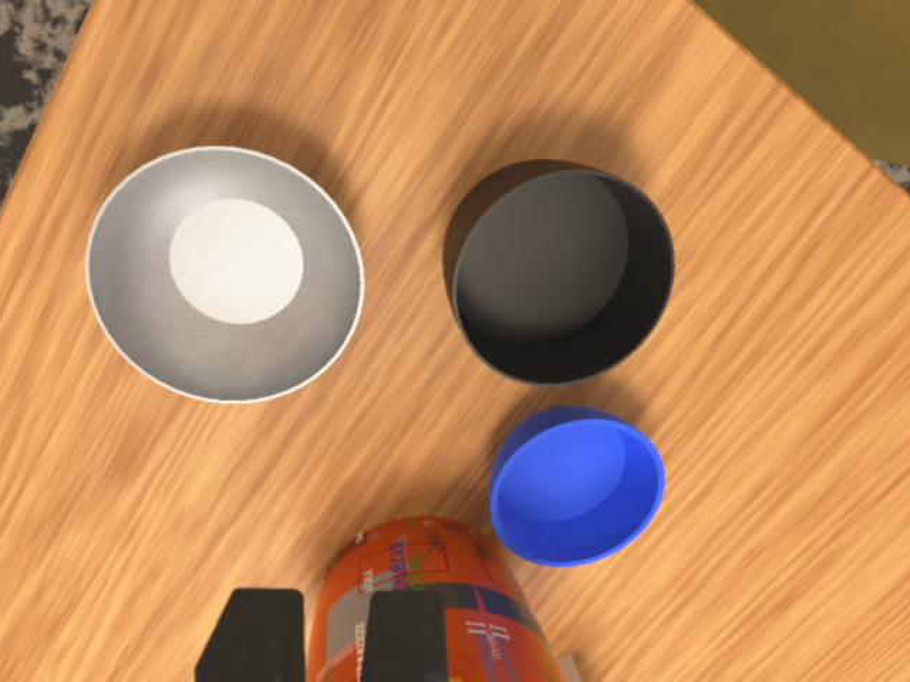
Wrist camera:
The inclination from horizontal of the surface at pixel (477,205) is 88°.
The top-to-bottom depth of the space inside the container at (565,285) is 32 mm.
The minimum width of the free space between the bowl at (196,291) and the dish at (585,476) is 81 mm.
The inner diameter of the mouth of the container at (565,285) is 74 mm.
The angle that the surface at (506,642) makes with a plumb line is 2°.
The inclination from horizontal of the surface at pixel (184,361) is 51°.
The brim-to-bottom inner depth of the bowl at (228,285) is 24 mm.
